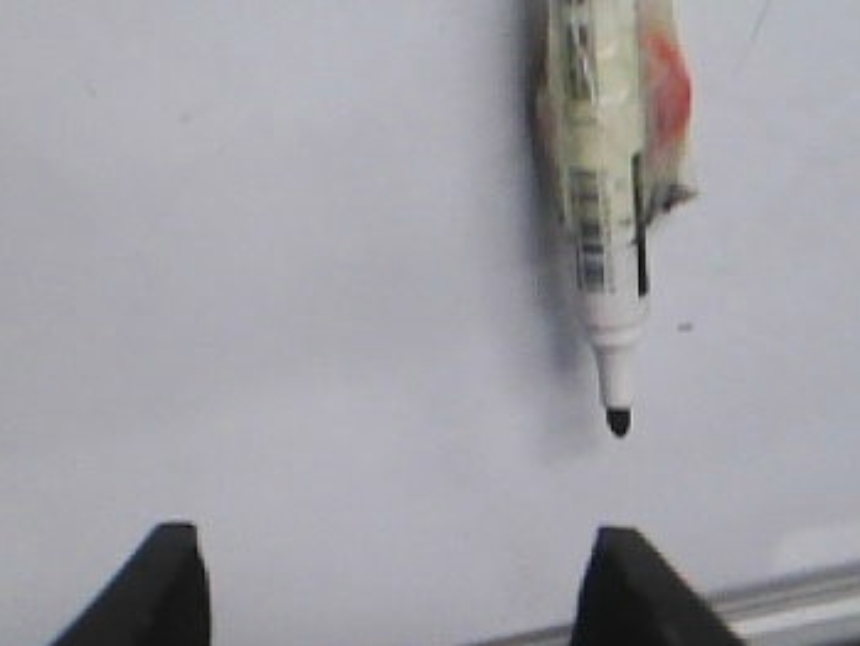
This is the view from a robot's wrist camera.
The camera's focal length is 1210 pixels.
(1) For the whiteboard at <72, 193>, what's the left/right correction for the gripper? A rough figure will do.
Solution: left by 6 centimeters
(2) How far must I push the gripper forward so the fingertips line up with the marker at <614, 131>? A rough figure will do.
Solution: 11 centimeters
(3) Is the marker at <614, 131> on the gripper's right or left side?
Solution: right
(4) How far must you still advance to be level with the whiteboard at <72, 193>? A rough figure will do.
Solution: 13 centimeters
